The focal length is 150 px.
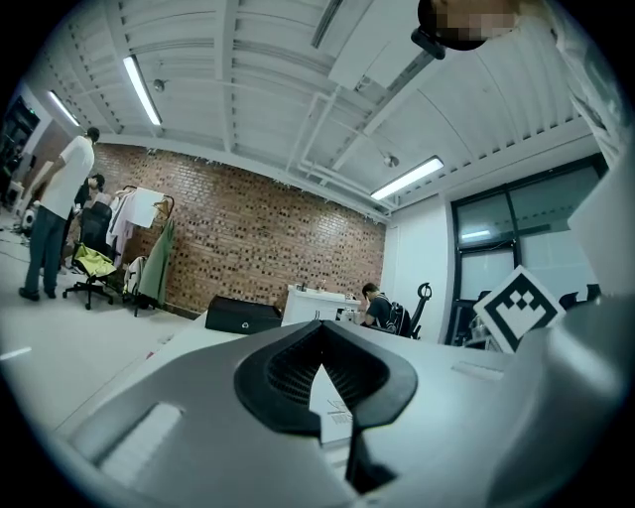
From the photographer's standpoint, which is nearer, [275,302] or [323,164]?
[275,302]

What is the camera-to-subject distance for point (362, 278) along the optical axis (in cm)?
273.8

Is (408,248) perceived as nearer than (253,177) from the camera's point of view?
No

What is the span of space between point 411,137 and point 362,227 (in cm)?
176.2

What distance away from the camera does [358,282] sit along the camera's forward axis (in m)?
2.688

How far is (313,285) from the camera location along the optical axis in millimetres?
2351

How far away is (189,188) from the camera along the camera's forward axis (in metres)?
1.792

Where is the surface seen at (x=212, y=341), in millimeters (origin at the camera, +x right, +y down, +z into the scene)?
(-270, 232, 301)

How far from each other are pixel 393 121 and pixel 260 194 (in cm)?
210.8

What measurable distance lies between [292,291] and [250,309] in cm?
160.1

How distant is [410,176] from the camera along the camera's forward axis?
1.624 m

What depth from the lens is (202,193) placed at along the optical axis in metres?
1.875

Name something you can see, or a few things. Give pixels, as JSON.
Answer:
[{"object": "book", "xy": [330, 409]}]

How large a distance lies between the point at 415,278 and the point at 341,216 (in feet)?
5.480

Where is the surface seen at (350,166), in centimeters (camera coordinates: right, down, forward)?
(52.9, -140.8, 224.6)

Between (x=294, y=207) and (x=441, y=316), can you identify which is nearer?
(x=441, y=316)

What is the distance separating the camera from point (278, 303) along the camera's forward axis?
6.936 feet

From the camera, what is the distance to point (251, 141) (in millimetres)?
2020
